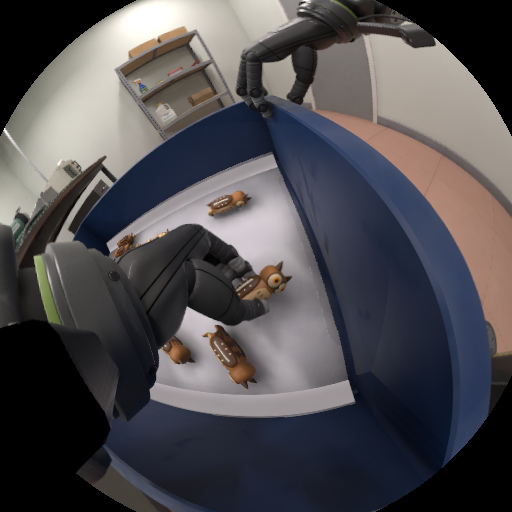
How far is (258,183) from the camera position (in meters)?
0.27

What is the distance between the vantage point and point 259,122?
0.716 ft

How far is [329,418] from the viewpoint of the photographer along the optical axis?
0.07 metres

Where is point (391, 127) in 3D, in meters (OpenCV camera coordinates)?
(1.302, -1.234, 0.918)

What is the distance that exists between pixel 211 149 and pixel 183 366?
33.2 centimetres

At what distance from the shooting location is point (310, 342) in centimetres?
14.0

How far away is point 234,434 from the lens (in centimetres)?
7.0

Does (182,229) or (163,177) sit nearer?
(182,229)

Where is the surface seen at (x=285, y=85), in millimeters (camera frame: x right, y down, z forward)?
(402, -2321, 1456)

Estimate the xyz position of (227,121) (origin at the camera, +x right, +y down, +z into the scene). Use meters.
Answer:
(-0.046, -0.215, 0.210)

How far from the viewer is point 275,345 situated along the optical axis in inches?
5.86

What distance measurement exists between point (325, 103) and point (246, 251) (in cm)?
228.1

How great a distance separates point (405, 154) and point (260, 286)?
58.55 inches

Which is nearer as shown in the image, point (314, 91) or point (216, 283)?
point (216, 283)

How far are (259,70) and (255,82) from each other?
0.01 metres

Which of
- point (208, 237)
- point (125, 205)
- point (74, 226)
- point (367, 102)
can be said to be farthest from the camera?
point (367, 102)

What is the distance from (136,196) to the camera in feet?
0.96

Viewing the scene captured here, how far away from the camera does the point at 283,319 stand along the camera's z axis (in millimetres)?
159

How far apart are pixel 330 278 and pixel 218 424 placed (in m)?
0.17

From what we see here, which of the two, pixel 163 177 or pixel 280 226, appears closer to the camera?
pixel 280 226

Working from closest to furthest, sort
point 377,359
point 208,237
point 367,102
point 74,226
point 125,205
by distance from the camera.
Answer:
point 377,359, point 208,237, point 125,205, point 74,226, point 367,102

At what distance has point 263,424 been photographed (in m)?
0.08
